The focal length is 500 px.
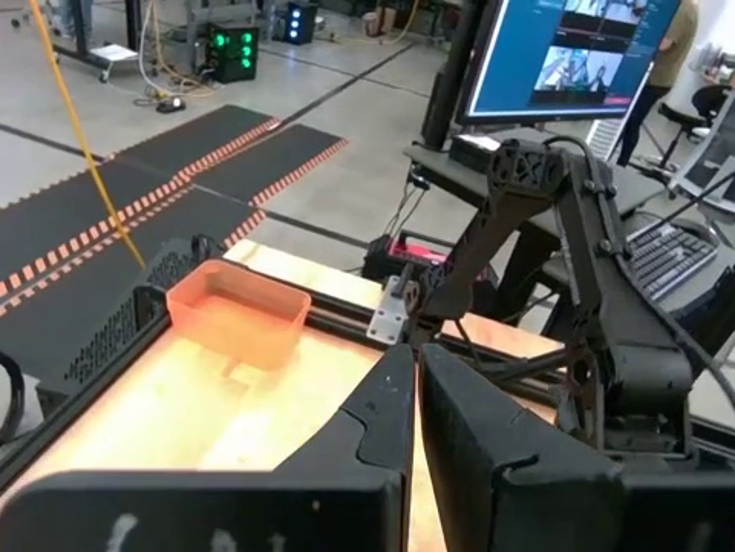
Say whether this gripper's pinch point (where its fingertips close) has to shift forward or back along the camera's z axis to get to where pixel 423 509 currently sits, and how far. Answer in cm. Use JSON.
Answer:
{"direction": "forward", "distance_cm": 47.3}

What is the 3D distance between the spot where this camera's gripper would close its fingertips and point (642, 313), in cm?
31.8

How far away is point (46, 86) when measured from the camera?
3.56 meters

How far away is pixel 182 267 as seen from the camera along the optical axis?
1.31 m

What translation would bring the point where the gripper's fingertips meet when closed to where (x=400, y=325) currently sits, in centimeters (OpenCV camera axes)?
(4.4, 6.3, 71.5)

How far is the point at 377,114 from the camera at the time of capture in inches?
181.11

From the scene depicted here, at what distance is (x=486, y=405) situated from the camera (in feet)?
0.24

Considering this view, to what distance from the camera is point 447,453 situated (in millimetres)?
81

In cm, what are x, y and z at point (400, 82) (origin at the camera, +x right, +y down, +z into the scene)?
(37.3, -219.3, 562.1)

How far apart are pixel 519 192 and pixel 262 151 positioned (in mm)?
3157

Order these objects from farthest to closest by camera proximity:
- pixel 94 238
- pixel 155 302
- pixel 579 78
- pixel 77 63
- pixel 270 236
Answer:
pixel 77 63 > pixel 270 236 > pixel 94 238 > pixel 579 78 > pixel 155 302

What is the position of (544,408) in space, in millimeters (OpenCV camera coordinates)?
(274, 205, 763)

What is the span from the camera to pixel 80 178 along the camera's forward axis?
2635mm

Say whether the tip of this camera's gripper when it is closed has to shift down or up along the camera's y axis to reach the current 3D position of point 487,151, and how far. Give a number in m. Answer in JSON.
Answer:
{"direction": "up", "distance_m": 0.303}

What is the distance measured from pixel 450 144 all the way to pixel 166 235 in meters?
1.68

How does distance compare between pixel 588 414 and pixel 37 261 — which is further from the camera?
pixel 37 261

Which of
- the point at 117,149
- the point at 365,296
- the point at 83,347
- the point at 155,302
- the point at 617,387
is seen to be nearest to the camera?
the point at 617,387

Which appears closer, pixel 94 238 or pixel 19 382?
pixel 19 382

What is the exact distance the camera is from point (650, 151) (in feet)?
14.52

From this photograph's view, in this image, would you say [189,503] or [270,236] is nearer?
[189,503]

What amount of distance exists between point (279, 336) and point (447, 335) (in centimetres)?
30.4

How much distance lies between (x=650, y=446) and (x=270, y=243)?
2315 millimetres

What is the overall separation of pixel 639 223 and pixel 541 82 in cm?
42.9

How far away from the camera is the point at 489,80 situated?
39.64 inches

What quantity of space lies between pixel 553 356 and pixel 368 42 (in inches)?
272.58

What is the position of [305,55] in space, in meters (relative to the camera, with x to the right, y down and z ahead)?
(-0.728, -2.577, 5.819)

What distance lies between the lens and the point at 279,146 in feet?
11.68
